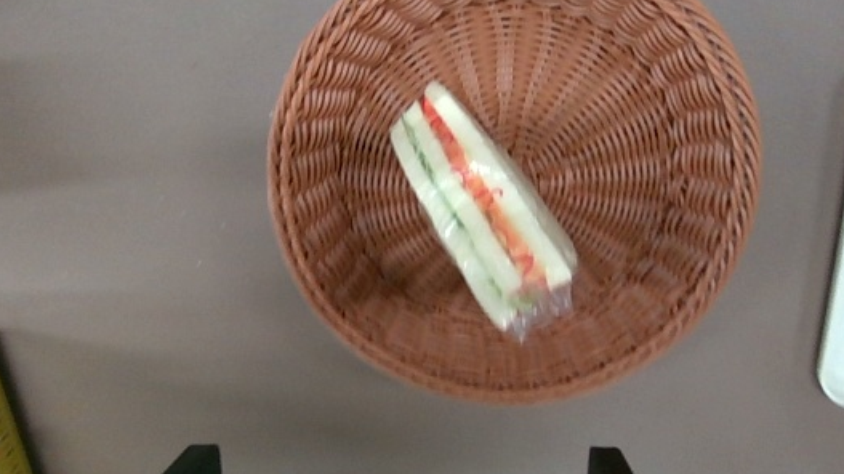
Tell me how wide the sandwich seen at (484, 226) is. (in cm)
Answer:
I'd estimate 5.6 centimetres.
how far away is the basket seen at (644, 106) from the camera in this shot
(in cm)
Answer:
The basket seen at (644, 106) sits about 39.1 centimetres away.
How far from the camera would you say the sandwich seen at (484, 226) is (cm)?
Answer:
It's 33.1 centimetres away.
